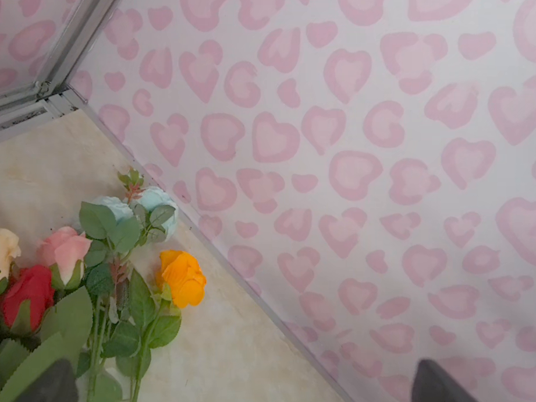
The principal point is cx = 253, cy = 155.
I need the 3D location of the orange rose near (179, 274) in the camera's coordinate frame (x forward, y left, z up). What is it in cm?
(49.0, 7.6, -13.5)
